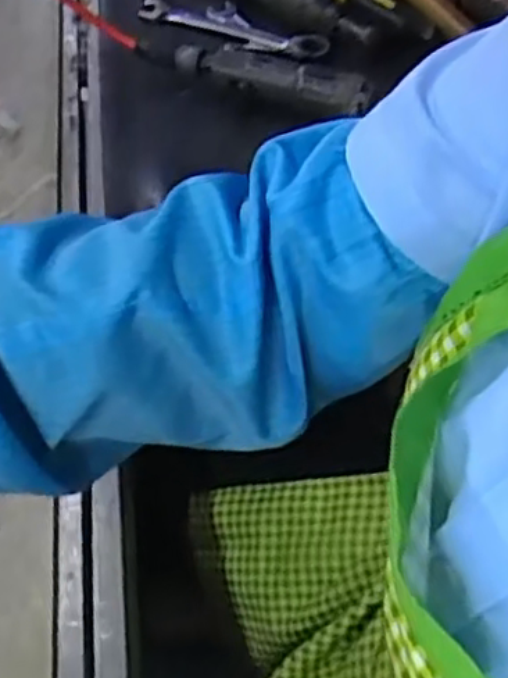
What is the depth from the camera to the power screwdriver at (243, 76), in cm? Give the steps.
Opposite edges: (137, 46), (369, 103)
Actual span parallel to the image plane ≈ 20.5 cm
Apparent span = √((369 − 137)² + (103 − 46)²) = 239 px
Focal length ≈ 870 px
Distance from the camera = focal length × actual span / apparent span = 870 × 20.5 / 239 = 74.6 cm
